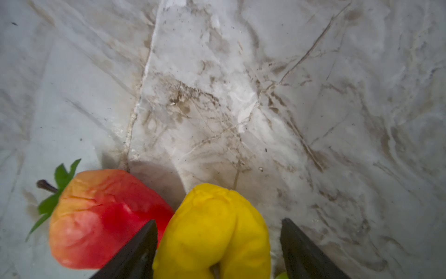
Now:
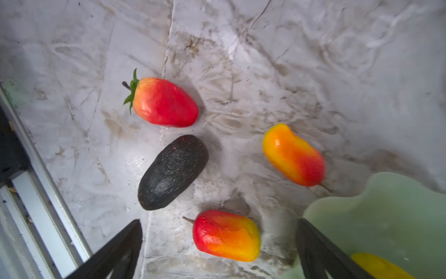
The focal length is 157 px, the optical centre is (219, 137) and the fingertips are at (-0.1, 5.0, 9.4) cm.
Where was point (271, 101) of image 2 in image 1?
[295, 208]
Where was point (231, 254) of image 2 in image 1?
out of view
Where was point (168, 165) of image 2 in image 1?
out of view
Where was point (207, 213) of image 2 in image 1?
out of view
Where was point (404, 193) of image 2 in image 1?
out of view
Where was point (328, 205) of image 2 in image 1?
out of view
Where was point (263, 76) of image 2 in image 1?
[287, 167]
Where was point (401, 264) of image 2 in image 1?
out of view
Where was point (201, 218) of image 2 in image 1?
out of view
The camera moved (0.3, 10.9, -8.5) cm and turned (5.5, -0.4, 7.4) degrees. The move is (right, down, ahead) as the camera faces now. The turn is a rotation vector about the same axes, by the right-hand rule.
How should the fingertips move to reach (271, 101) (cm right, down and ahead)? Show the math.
In image 1: (295, 208)
Lens distortion: small
With the camera's turn undone = (295, 208) rotated by (-5.5, 0.4, -7.4) degrees = (310, 216)
Shift in y = 216 - 101 = 115 px
Pixels from centre = 216 - 137 = 79 px
Depth = (focal length × move down - pixels from centre × move ahead) / shift = (157 × 10.9 - 79 × (-8.5)) / 115 = (1711.3 - (-671.5)) / 115 = 2382.8 / 115 = 20.7 cm
Right of the camera ≈ 6.9 cm
Down from the camera ≈ -4.5 cm
From the fingertips = (right, down, depth) - fingertips = (6.9, -4.5, 20.7) - (-0.1, 5.0, 9.4) = (7.0, -9.5, 11.3) cm
Between the fingers? no
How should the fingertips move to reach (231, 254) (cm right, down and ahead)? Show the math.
In image 1: out of view, so can't triangulate
Depth ≈ 16.4 cm
Right of the camera ≈ 1.3 cm
Down from the camera ≈ 11.5 cm
From the fingertips = (right, down, depth) - fingertips = (1.3, 11.5, 16.4) - (-0.1, 5.0, 9.4) = (1.4, 6.5, 7.0) cm
Between the fingers? no
